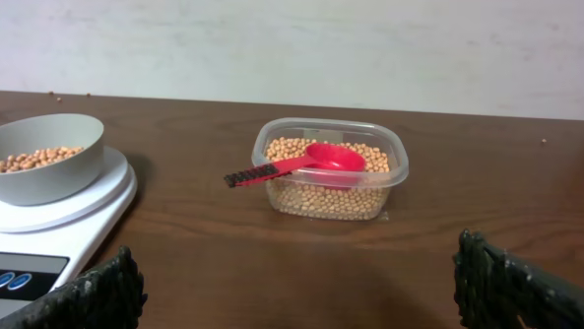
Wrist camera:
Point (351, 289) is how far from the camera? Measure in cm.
27.9
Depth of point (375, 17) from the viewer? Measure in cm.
51.9
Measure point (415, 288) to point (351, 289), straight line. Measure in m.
0.057
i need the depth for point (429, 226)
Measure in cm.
34.8
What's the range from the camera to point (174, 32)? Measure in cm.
54.8
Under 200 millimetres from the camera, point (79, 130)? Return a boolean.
False
